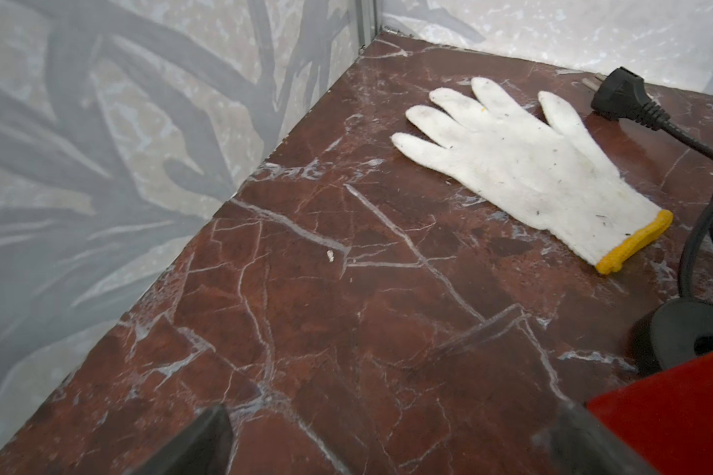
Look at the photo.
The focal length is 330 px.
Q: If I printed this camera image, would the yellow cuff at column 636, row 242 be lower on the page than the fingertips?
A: No.
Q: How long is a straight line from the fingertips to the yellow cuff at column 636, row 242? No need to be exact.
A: 20 cm.
